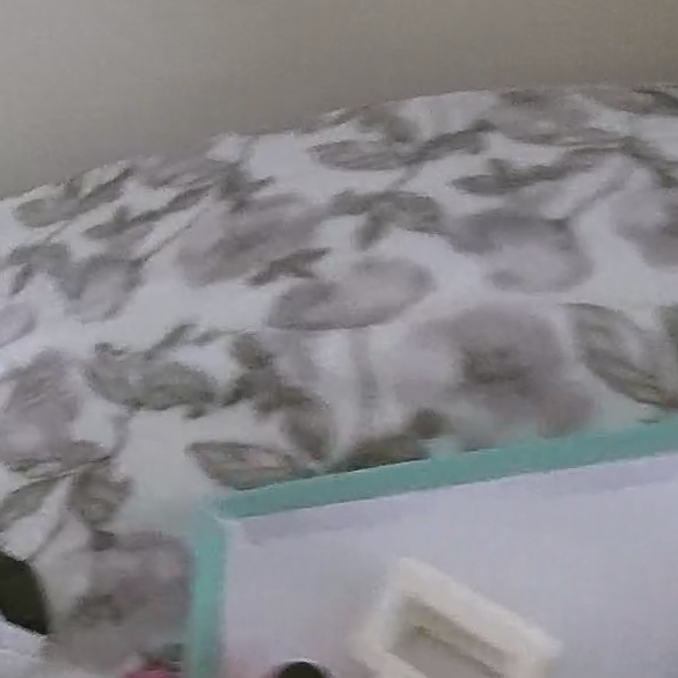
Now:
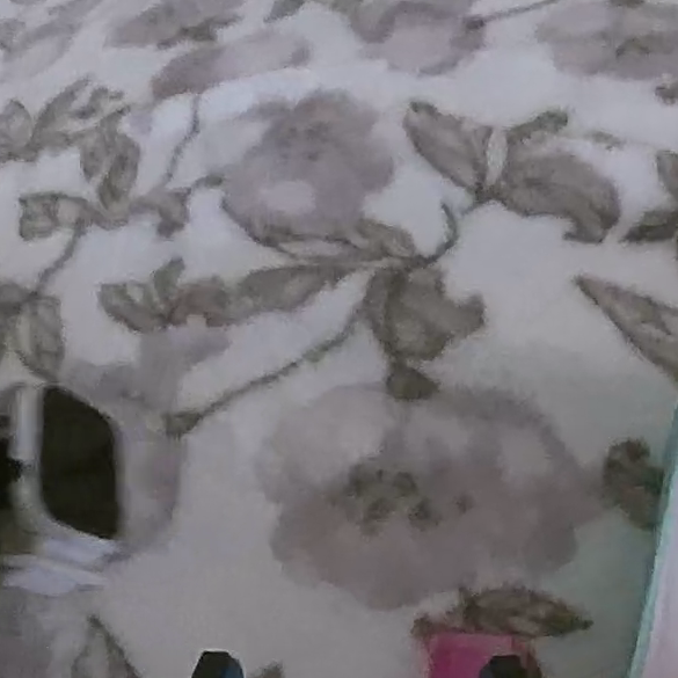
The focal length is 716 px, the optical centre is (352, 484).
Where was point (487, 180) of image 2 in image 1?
[132, 395]
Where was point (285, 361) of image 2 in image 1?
[37, 544]
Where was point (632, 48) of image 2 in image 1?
[237, 249]
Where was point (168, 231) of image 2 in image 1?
out of view
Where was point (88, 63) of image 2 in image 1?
out of view
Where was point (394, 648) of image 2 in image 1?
out of view
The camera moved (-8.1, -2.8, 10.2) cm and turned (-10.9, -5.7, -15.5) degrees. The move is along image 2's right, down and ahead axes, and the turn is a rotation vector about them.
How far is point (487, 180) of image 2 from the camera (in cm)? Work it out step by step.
In image 1: (132, 395)
Lens distortion: too large to triangulate
Estimated depth ≈ 18.7 cm
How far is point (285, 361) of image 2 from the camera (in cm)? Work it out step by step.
In image 1: (37, 544)
Lens distortion: too large to triangulate
Estimated depth ≈ 18.0 cm
